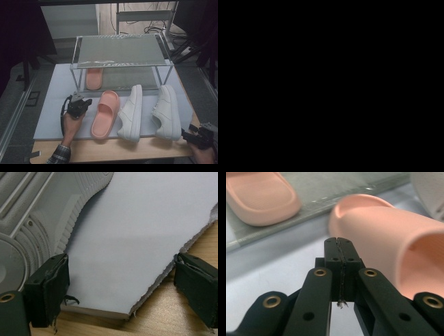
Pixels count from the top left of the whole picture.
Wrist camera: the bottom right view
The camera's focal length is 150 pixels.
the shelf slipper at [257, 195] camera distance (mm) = 187
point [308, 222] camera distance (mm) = 218
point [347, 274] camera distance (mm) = 83
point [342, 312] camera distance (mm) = 148
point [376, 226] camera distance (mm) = 129
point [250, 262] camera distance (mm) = 166
